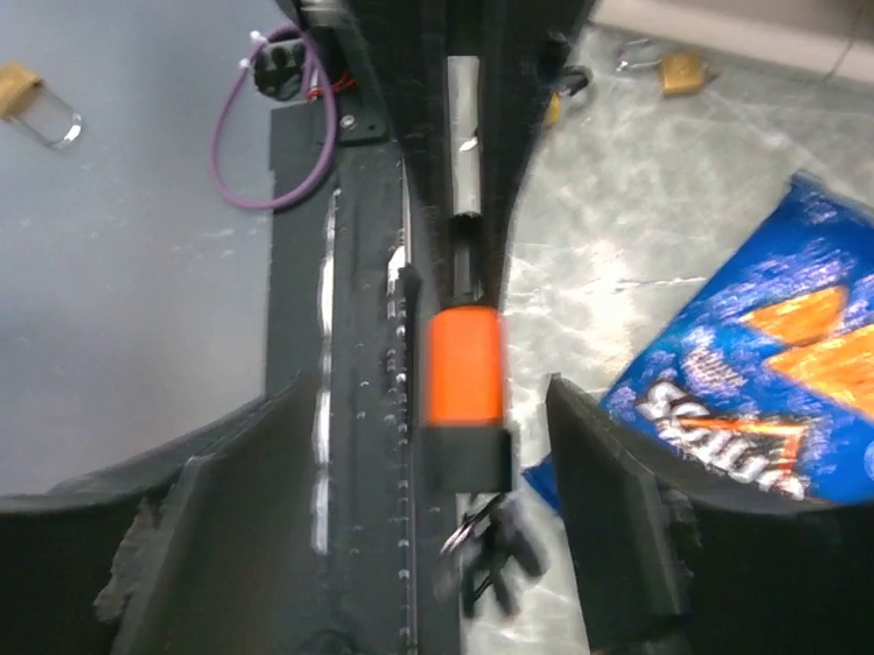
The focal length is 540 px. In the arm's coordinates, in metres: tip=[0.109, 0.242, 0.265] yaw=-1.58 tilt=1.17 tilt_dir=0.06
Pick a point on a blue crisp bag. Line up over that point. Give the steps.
Blue crisp bag: at (754, 385)
Going straight down, the gripper lands at: (502, 447)
Gap right in the image ~ 0.168 m
Gap up in the image ~ 0.036 m
Image right, in the arm's axes = (cos(yaw), sin(yaw)) = (cos(-1.58), sin(-1.58)) = (-0.009, -1.000)
Image up, in the arm's axes = (-sin(yaw), cos(yaw)) = (1.000, -0.009)
Move = gap right * image right + gap up * image up = 0.168 * (-0.009, -1.000) + 0.036 * (1.000, -0.009) = (0.034, -0.168) m
Target = tip + move = (0.109, 0.242) + (0.034, -0.168) = (0.143, 0.074) m
Length of the move = sqrt(0.034**2 + (-0.168)**2) = 0.171 m
Already lined up (within 0.02 m)? 0.171 >= 0.02, so no
